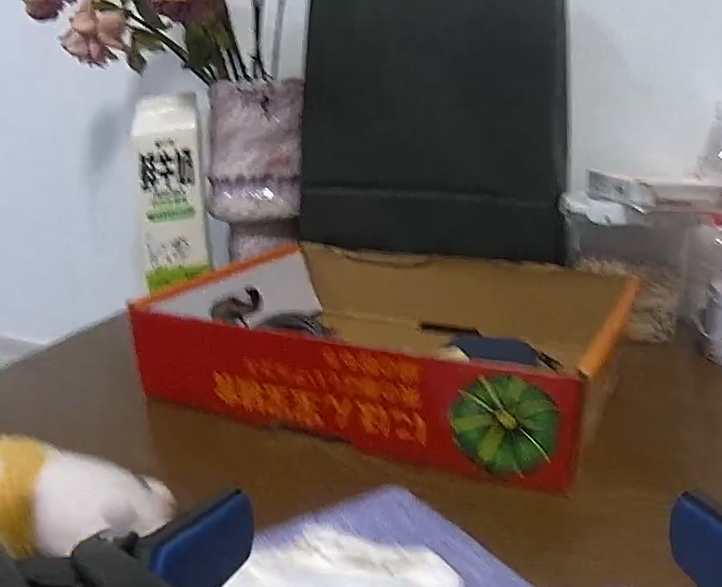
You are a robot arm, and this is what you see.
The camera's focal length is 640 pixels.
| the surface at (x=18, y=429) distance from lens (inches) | 16.4 |
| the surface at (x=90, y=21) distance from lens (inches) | 21.8 |
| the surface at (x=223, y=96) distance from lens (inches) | 24.5 |
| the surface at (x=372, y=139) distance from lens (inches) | 23.0 |
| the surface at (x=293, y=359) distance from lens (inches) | 14.6 |
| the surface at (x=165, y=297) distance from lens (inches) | 18.7 |
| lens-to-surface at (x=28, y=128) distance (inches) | 37.6 |
